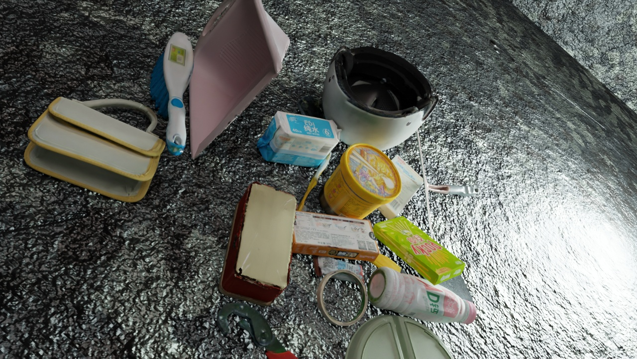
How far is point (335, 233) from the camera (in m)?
0.750
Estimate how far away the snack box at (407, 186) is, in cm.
94.9
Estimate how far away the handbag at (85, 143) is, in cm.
66.4
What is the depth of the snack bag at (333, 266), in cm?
74.9
